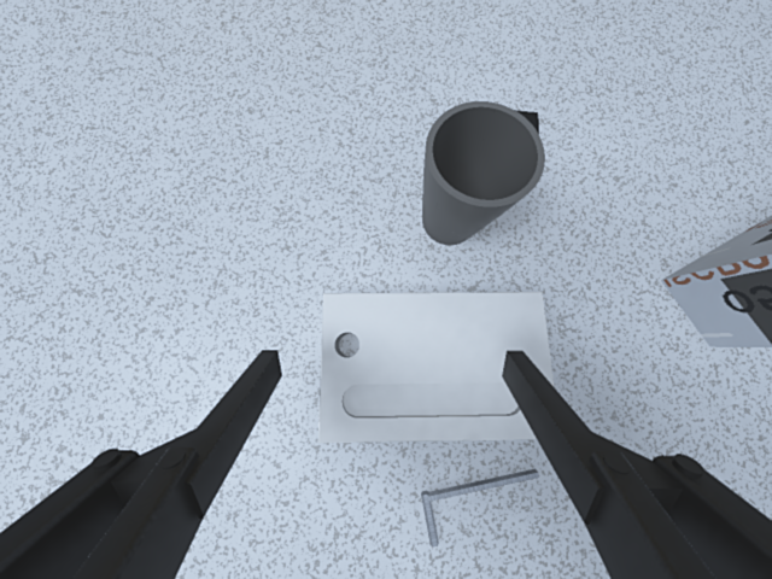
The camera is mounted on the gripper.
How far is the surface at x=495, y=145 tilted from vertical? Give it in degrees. 6
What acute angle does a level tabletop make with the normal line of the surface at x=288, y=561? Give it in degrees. 90
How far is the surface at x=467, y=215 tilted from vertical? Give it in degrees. 6
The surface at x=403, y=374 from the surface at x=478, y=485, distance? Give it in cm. 7
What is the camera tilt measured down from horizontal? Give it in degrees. 78
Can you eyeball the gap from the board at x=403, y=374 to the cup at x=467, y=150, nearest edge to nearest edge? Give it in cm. 3
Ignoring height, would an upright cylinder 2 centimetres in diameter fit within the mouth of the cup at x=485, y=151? yes
